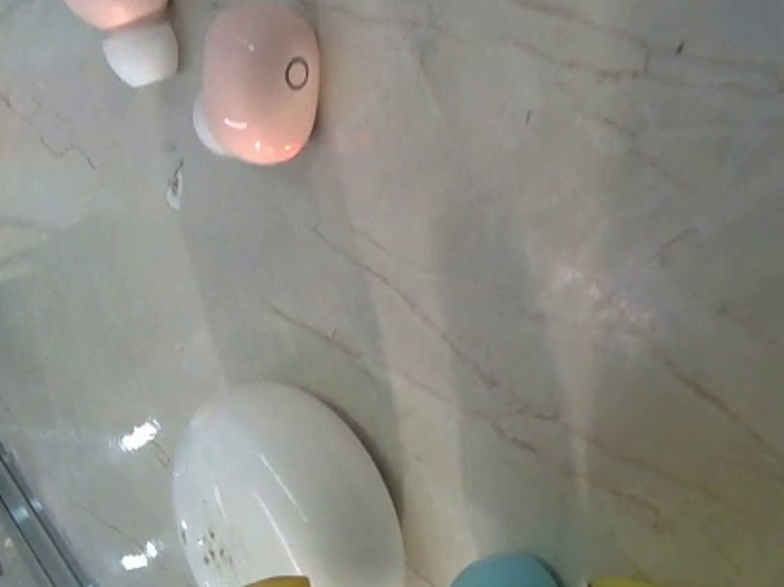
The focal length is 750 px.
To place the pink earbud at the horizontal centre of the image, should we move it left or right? Right.
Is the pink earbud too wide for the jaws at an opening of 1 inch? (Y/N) N.
